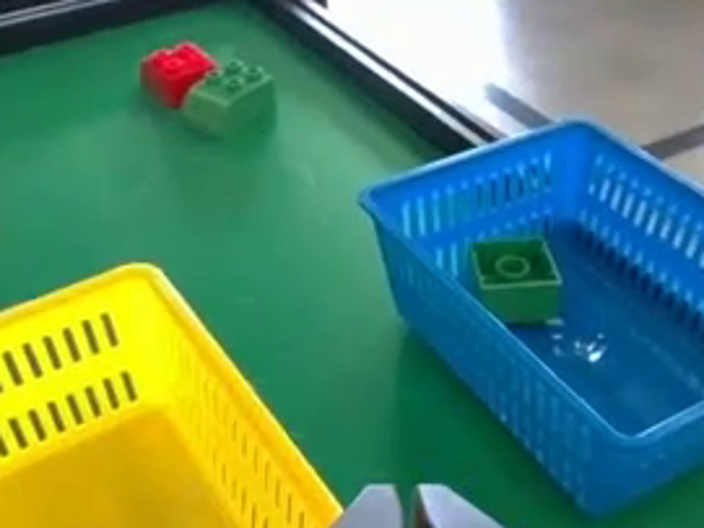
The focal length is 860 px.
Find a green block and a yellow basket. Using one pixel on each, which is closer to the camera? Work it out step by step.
Green block: at (518, 279), depth ~ 33.3 cm
Yellow basket: at (84, 505), depth ~ 28.7 cm
Depths: 28.7 < 33.3
Closer: yellow basket
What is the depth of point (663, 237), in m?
0.33
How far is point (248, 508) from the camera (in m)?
0.27
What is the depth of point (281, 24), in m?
0.57
